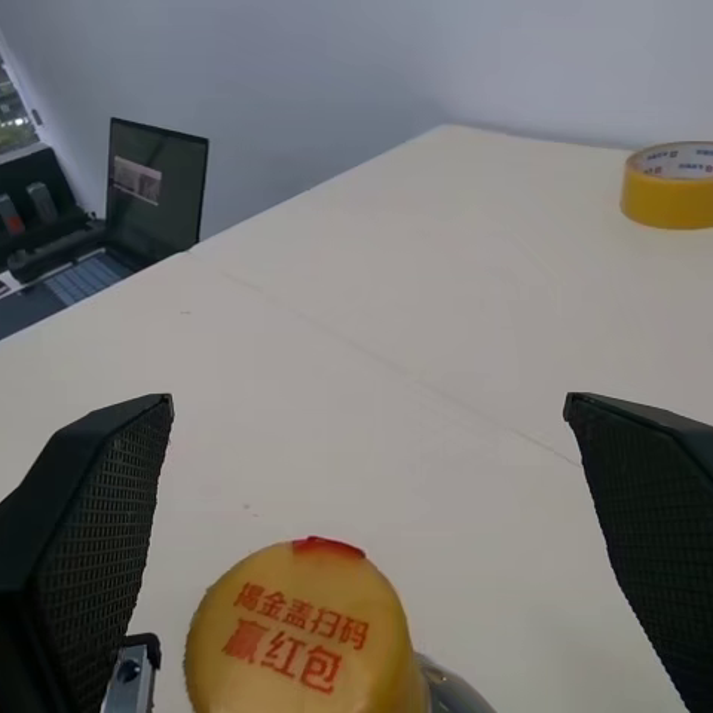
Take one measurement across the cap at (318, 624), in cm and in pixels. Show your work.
Physical span ≈ 3.4 cm
Edge pixels: (190, 624), (407, 624)
Span in the image = 407 − 190 = 217 px
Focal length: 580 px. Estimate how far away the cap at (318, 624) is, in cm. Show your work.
Distance from the camera = focal length × physical span ÷ span in the image = 580 × 3.4 ÷ 217 = 9.1 cm
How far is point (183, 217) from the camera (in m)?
0.876
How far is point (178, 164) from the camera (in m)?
0.862
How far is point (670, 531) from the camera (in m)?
0.073
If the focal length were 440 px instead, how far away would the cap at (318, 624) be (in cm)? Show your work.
Distance from the camera = focal length × physical span ÷ span in the image = 440 × 3.4 ÷ 217 = 6.9 cm
